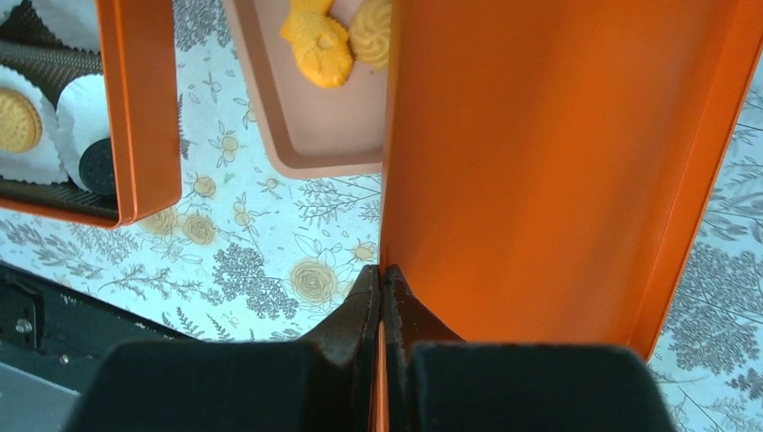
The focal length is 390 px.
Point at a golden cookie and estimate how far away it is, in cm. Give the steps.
Position in the image: (20, 117)
Endpoints: (21, 94), (21, 151)
Size in the image = 151 - 94 = 57 px
Real size ≈ 4.4 cm
Distance from the camera = focal length · real size / size in the image = 390 · 4.4 / 57 = 30.1 cm
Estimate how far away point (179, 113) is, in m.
0.29
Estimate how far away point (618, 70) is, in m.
0.17
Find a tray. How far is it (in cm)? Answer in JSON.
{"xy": [321, 125], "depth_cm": 26.2}
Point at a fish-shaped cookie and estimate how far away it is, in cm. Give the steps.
Position in the image: (316, 35)
Endpoints: (293, 53), (345, 29)
Size in the image = √((345 - 293)² + (53 - 29)²) = 57 px
Real size ≈ 3.4 cm
Distance from the camera = focal length · real size / size in the image = 390 · 3.4 / 57 = 23.3 cm
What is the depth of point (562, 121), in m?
0.17
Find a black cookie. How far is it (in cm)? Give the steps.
Position in the image: (96, 161)
Endpoints: (94, 143), (99, 193)
Size in the image = √((99 - 94)² + (193 - 143)²) = 50 px
Real size ≈ 3.9 cm
Distance from the camera = focal length · real size / size in the image = 390 · 3.9 / 50 = 30.4 cm
